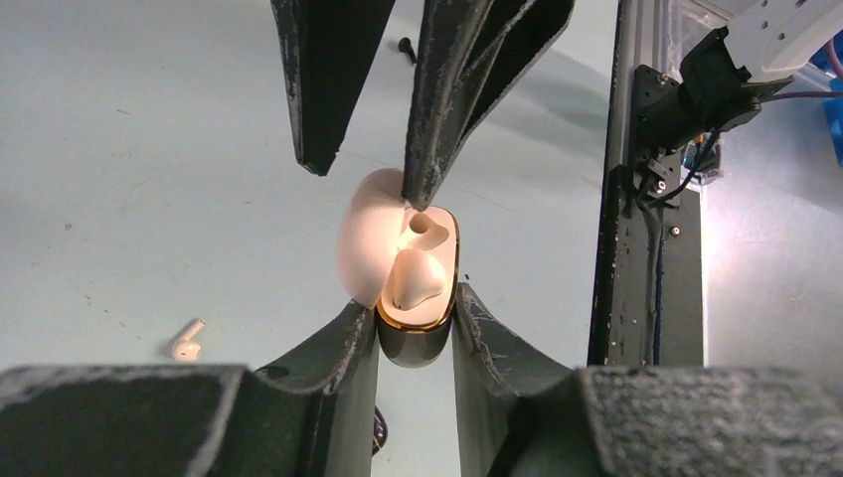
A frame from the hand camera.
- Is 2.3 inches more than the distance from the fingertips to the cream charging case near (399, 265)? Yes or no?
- Yes
